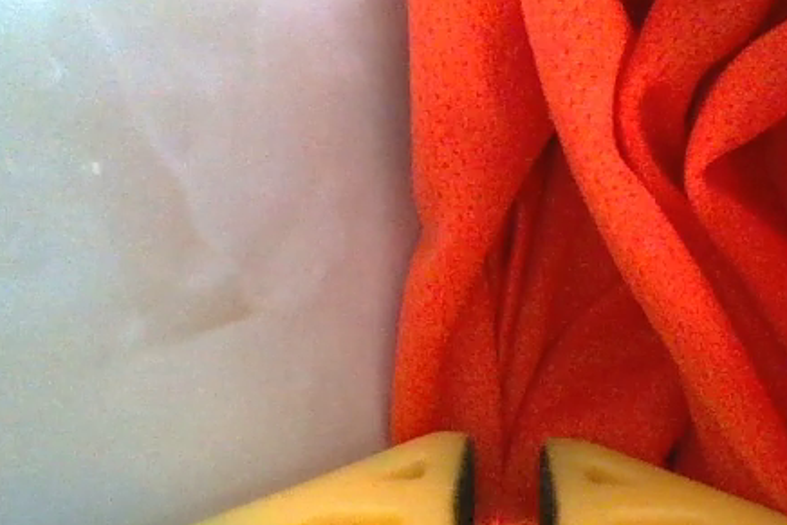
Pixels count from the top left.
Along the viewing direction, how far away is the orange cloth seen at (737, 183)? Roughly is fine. Looks like 9 cm.
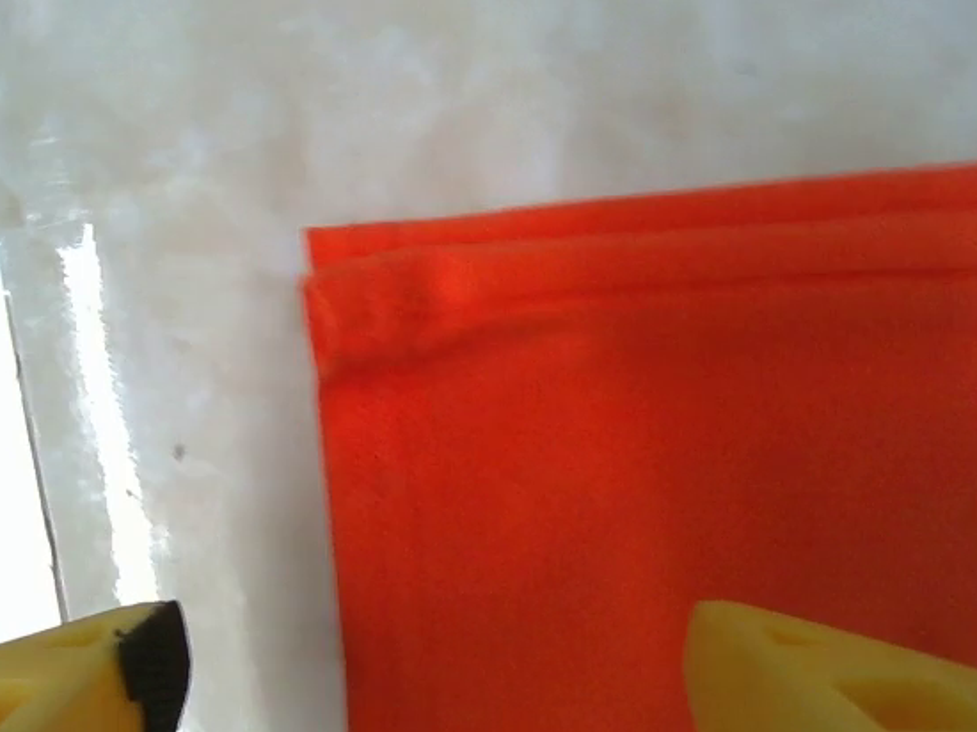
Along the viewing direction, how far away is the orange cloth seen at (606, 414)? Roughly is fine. Looks like 15 cm.
